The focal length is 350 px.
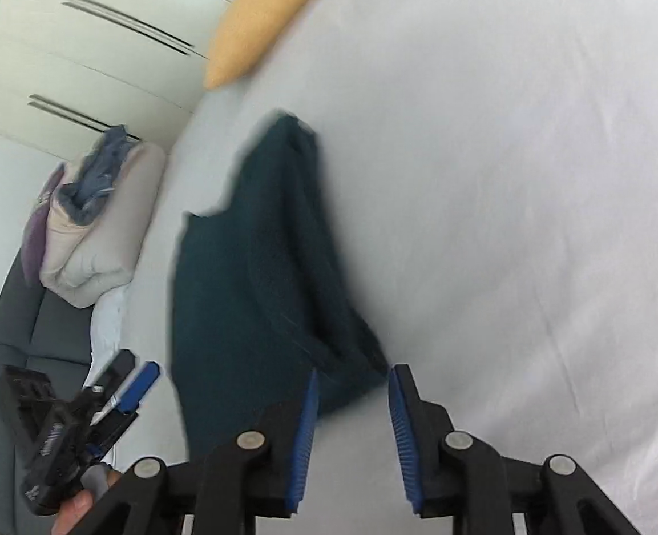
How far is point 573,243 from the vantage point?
4.30 inches

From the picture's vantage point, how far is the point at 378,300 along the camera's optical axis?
0.599ft

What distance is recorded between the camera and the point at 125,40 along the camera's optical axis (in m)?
1.902

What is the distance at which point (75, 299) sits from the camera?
4.832ft

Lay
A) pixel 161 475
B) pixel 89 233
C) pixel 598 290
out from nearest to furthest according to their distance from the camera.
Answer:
pixel 161 475 → pixel 598 290 → pixel 89 233

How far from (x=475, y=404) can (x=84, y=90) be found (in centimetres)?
311.2

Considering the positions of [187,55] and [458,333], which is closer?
[458,333]

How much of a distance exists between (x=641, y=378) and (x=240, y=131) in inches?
23.38

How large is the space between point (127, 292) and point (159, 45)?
79.48 inches

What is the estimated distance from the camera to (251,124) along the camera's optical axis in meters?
0.505

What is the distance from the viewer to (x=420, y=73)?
0.211 m

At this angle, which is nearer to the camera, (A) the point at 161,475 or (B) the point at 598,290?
(A) the point at 161,475

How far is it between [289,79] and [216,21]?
2.535 m

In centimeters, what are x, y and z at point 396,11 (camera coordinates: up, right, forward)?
(25.1, 6.2, 26.8)

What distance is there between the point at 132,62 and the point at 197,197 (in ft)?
7.902

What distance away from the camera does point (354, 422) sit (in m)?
0.170

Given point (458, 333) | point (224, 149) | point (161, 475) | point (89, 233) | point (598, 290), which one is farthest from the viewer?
point (89, 233)

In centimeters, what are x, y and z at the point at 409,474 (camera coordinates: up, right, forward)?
(-4.9, 1.8, 7.0)

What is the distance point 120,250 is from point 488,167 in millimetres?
1443

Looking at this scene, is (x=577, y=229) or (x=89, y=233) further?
(x=89, y=233)

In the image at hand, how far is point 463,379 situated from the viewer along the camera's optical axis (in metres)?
0.133

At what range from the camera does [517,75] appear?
5.73 inches

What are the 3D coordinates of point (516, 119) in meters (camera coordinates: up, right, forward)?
(0.074, 0.091, 0.143)
